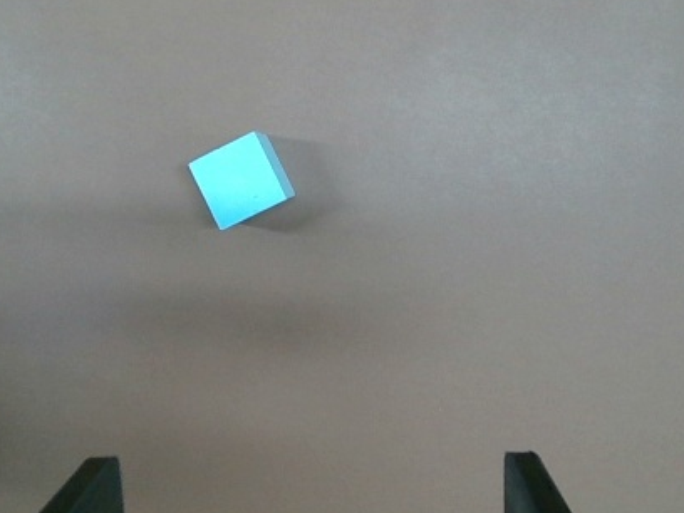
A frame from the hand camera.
Which one, up or down in the camera frame, makes the tool point straight at the blue block at (240, 176)?
up
Operator check: the blue block at (240, 176) left or right of TCP?
left
Suppose you drive the end effector forward by 20 in. Would you still come up short of the blue block at (240, 176)? Yes or no?
no
